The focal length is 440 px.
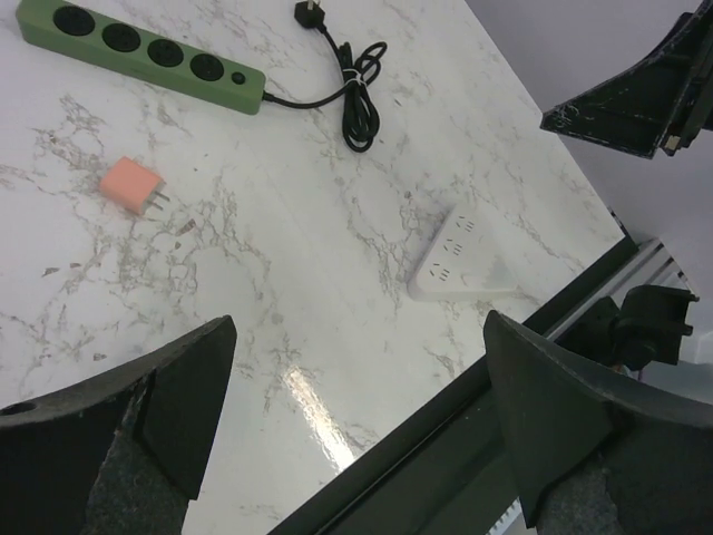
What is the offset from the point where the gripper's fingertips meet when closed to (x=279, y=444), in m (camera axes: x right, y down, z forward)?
(-0.080, 0.152, 0.275)

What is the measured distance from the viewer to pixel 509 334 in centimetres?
12.4

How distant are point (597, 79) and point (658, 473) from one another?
842mm

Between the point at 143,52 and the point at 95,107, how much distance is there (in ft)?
0.259

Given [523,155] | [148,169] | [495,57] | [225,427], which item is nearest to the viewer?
[225,427]

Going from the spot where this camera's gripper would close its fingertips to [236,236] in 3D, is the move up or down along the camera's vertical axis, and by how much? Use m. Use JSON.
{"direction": "up", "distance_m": 0.054}

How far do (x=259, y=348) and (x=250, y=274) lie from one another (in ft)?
0.259

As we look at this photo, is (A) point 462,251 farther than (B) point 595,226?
No

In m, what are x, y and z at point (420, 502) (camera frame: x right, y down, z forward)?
(0.061, 0.244, 0.455)

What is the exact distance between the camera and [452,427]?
498mm

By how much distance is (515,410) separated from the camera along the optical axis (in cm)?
12.0

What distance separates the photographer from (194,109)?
50.5 cm

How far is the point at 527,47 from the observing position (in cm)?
80.3

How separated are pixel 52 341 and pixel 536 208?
637 mm

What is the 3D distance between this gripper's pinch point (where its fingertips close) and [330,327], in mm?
339

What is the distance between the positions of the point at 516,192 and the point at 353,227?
28.8 cm

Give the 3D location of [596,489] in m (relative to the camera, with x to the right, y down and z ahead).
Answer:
(0.042, 0.040, 0.078)

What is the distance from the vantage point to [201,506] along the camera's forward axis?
38.3 centimetres

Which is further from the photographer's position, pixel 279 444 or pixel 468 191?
pixel 468 191

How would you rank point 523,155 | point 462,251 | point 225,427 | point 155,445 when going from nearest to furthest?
point 155,445, point 225,427, point 462,251, point 523,155

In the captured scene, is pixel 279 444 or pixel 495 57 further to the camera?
pixel 495 57

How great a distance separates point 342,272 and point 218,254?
139 mm

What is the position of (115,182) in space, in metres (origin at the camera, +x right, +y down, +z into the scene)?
(-0.239, -0.084, 0.417)

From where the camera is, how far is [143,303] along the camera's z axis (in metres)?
0.418

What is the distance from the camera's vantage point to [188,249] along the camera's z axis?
1.480 ft

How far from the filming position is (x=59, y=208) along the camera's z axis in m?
0.416

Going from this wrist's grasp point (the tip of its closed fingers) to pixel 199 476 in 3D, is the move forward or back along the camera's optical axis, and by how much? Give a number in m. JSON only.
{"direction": "back", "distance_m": 0.032}
